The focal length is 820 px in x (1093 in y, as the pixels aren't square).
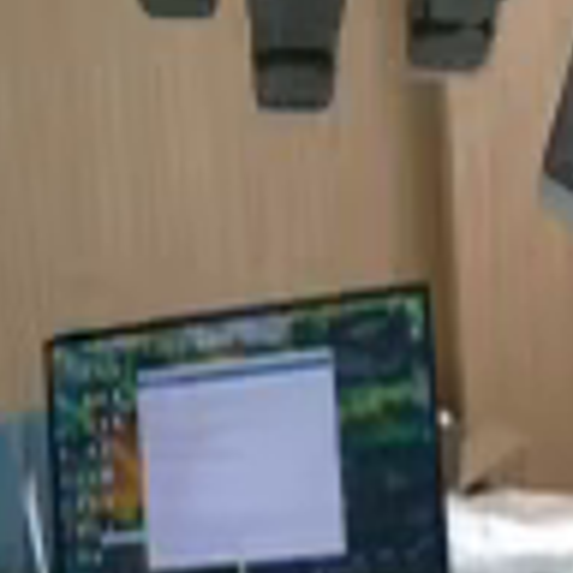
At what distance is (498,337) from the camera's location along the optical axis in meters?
2.582

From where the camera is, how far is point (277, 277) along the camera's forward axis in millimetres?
2715

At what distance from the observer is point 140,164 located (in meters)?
2.701

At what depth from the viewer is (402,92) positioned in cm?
273.5

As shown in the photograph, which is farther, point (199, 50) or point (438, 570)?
point (199, 50)

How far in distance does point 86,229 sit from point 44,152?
23.6 centimetres

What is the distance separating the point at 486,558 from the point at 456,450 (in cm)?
127.9

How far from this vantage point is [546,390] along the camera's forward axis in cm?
258.8

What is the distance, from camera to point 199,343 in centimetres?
111.7

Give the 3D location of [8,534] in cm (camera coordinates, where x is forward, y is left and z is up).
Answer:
(250.6, 87.2, -58.7)

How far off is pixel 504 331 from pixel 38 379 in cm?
151.5

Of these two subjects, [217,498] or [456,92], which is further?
[456,92]

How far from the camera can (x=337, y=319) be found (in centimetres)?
109.6

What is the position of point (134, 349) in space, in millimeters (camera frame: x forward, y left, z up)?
(1128, 211, -66)

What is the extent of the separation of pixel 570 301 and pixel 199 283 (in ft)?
3.872

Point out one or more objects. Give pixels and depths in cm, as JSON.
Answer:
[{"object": "computer monitor", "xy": [110, 552], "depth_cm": 111.3}]

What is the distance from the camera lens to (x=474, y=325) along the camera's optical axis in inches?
101.57
